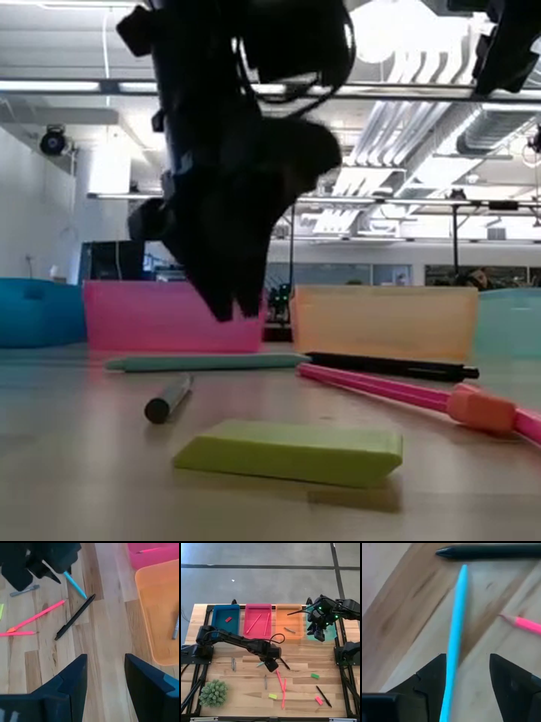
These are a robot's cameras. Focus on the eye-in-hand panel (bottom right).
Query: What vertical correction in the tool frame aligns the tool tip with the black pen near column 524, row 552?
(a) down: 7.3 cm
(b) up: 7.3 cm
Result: b
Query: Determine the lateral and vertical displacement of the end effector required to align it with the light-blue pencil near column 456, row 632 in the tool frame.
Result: left: 1.0 cm, then up: 1.1 cm
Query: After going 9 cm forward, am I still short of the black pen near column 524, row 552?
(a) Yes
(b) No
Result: b
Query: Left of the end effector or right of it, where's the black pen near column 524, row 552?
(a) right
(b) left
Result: a
